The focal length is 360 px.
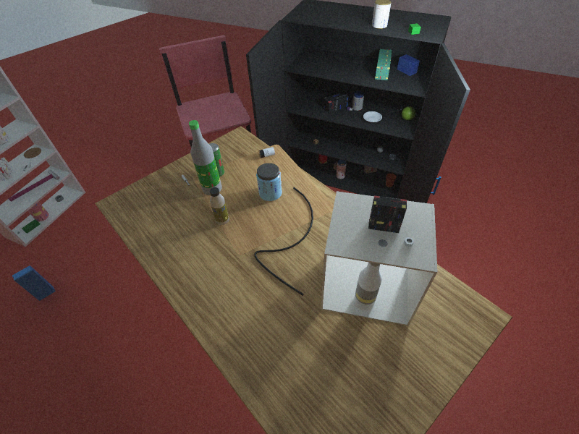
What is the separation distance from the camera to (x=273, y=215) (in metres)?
1.282

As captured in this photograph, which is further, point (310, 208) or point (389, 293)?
point (310, 208)

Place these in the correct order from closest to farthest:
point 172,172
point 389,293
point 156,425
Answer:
point 389,293, point 172,172, point 156,425

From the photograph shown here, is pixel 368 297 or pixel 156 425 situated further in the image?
pixel 156 425

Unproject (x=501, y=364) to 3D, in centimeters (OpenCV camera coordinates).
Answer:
(103.0, 71.6, 172.7)

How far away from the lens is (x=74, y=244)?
7.536ft

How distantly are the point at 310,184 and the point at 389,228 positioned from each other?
57.4 centimetres

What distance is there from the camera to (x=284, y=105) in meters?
2.171

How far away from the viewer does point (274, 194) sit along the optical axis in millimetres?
1301

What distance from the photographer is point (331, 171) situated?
2647 mm

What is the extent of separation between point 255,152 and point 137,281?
1.158 m

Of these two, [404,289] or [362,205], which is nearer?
[362,205]

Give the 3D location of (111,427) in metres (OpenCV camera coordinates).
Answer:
(-0.810, 0.957, 1.611)

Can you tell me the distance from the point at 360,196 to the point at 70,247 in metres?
2.103

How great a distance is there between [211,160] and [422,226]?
0.746 meters

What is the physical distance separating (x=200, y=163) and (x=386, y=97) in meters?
1.464

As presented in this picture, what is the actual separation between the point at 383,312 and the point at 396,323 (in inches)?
1.88

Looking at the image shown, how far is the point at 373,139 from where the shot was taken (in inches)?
96.29

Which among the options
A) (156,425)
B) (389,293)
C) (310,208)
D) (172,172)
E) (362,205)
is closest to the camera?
(362,205)

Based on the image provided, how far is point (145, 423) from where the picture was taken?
5.307 ft

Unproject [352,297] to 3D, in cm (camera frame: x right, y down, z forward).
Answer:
(18.8, 24.0, 105.5)

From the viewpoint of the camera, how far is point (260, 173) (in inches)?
49.23

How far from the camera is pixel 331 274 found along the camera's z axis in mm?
1109
